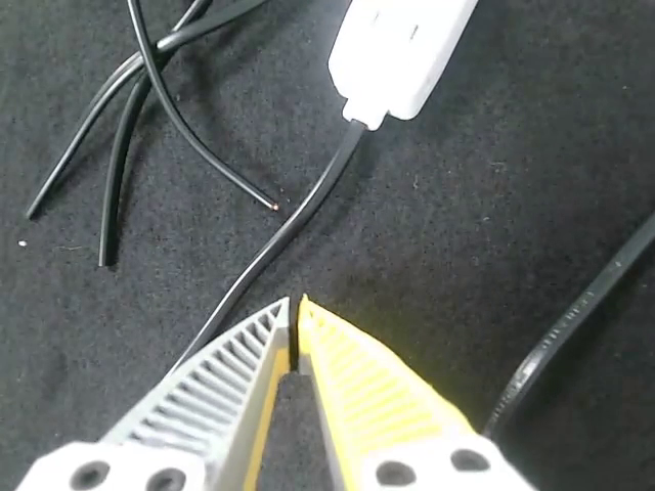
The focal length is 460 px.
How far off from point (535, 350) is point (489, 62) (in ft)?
0.279

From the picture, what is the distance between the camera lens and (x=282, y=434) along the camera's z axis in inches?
5.46

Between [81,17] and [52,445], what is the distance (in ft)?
0.500

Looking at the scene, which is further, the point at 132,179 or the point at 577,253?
the point at 132,179

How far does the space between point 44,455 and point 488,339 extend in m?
0.147

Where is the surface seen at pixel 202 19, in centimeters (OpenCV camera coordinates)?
(-3.6, -6.9, 14.7)

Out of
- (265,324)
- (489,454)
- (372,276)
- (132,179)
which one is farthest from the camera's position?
(132,179)

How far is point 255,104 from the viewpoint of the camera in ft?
0.508

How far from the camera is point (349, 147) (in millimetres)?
137

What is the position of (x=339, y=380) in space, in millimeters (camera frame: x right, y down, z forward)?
(5, 30, 98)

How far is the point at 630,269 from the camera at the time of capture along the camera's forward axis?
12.6 cm

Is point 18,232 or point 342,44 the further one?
point 18,232

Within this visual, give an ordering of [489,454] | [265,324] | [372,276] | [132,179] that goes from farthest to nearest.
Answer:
[132,179]
[372,276]
[265,324]
[489,454]

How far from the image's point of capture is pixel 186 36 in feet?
0.482

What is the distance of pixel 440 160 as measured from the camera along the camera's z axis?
0.460 feet

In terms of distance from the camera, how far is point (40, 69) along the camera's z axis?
17.5 cm

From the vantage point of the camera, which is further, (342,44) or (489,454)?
(342,44)

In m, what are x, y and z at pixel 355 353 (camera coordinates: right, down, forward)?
(0.009, 0.026, 0.105)

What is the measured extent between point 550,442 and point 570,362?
0.022m

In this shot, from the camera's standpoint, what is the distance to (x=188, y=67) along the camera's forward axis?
0.531 ft

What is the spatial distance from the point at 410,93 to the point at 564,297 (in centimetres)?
7.0

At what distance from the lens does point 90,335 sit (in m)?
0.156

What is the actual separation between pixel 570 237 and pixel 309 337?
78 mm
